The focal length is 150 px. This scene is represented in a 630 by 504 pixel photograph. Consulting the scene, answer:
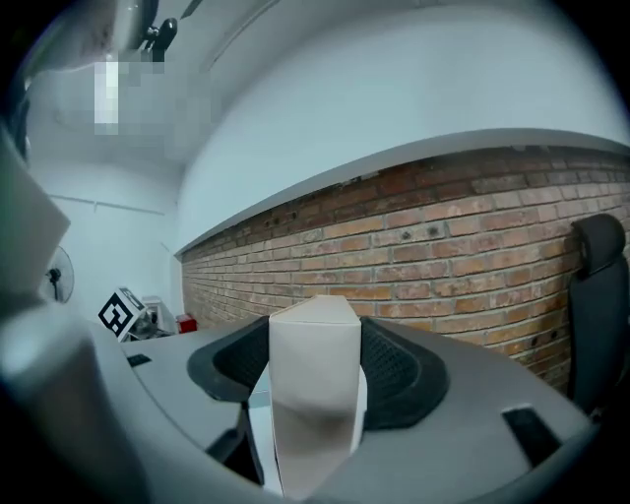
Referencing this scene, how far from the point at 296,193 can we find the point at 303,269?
1.050 feet

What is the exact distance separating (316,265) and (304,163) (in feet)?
1.29

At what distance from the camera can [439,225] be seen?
1.237 ft

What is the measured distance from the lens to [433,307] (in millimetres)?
367

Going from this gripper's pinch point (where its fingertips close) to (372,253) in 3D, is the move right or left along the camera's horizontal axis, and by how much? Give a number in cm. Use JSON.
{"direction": "right", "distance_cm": 20.2}

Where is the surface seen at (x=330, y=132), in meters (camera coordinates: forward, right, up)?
(0.445, 0.053, 0.405)

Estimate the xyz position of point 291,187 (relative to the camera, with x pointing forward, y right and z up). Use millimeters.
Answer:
(533, -88, 226)

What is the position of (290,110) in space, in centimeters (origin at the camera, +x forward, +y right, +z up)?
(57.5, -12.0, 67.5)

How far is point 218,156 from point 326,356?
155.0cm

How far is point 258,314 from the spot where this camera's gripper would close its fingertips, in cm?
81.4

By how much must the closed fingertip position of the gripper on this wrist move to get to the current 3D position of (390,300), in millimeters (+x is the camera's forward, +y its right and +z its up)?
(336, 253, -121)

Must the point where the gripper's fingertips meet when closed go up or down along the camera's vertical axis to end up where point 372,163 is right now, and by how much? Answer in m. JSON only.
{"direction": "up", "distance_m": 0.314}

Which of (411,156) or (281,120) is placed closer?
(411,156)

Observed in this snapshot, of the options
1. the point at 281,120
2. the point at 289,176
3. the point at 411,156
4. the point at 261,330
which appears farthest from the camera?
the point at 281,120

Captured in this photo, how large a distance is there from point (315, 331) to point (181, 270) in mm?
2934

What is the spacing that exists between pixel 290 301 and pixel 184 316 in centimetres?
200.6

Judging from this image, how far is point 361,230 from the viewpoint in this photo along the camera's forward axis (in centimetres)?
51.4

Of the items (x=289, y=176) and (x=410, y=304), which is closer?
(x=410, y=304)

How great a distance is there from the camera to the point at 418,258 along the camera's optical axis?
16.01 inches

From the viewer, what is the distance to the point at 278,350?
0.269ft

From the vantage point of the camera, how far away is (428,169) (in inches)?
15.44

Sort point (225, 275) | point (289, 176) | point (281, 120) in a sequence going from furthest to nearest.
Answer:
point (225, 275) > point (281, 120) > point (289, 176)

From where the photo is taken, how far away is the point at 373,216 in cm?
49.4

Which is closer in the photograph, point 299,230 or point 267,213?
point 299,230

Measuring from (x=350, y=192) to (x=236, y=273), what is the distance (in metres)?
0.86

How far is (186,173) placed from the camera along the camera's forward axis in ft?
6.32

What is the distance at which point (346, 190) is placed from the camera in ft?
1.81
